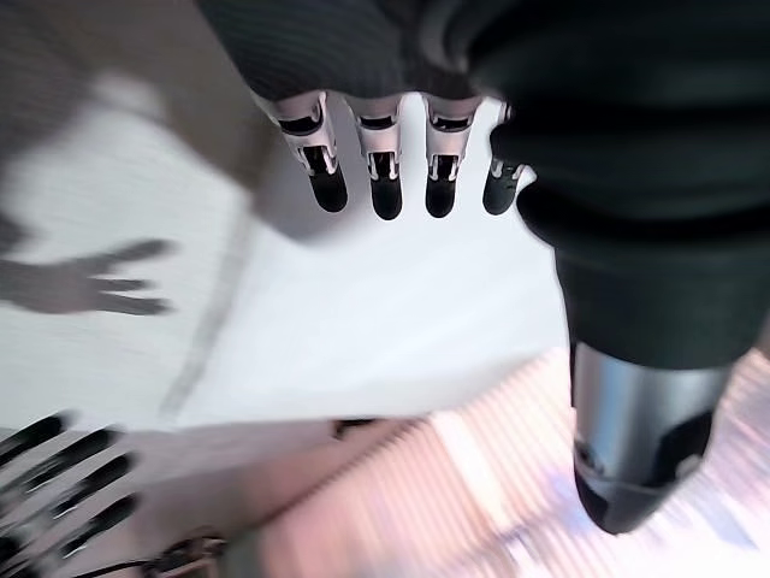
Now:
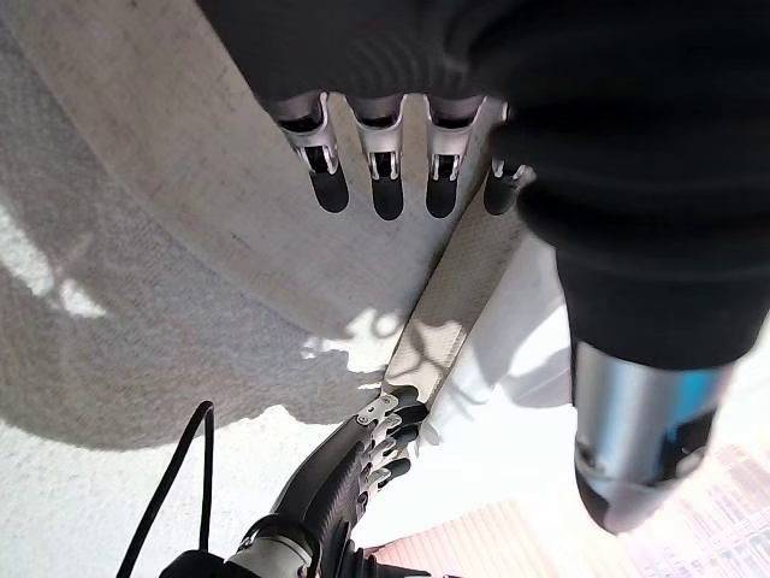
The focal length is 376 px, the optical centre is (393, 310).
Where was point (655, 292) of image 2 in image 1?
on the gripper
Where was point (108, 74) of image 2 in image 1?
out of view
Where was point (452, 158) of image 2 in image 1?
on the gripper
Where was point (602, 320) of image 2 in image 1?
on the gripper
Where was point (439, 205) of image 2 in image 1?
on the gripper
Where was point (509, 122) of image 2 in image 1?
on the gripper
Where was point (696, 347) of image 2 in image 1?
on the gripper
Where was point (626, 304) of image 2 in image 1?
on the gripper
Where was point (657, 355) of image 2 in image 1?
on the gripper
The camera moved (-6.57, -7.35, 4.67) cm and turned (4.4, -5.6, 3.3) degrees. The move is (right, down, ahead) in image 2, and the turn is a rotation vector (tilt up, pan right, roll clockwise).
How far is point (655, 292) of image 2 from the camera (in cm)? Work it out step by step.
Match in image 1: it moves with the camera, so can't triangulate
Estimated depth ~ 6.0 cm
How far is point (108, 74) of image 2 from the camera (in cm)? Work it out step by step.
Match in image 1: out of view, so can't triangulate
Estimated depth ~ 18.8 cm
